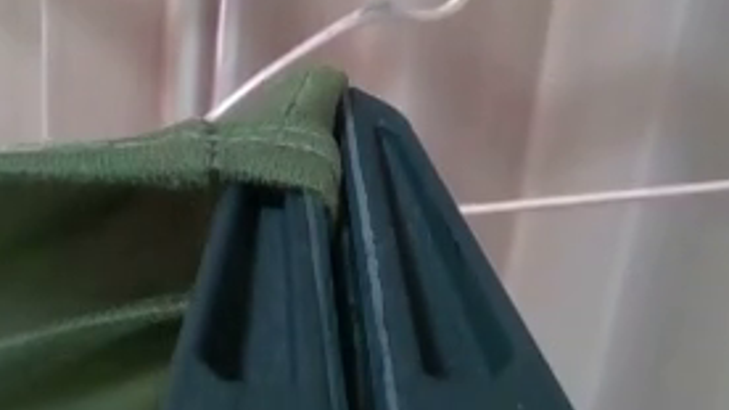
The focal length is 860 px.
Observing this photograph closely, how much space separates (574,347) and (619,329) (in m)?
0.042

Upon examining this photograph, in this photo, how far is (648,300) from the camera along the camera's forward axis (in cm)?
68.8

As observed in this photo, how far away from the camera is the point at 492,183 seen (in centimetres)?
69.6

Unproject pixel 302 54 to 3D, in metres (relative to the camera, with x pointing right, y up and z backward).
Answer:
(-0.052, 0.126, -0.717)

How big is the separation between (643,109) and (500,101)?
10.0cm

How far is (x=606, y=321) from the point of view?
2.324 ft

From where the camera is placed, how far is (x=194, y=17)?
29.37 inches

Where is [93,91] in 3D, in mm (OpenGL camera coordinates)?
(-264, 111, -817)

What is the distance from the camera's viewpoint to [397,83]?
0.701 metres

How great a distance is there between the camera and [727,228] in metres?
0.643

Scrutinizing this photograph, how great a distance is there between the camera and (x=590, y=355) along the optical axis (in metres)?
0.725

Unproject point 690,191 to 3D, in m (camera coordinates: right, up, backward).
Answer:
(0.229, 0.010, -0.640)

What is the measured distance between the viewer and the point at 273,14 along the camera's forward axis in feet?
2.345

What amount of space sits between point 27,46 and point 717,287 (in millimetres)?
660

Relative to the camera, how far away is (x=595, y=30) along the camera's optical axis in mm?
622
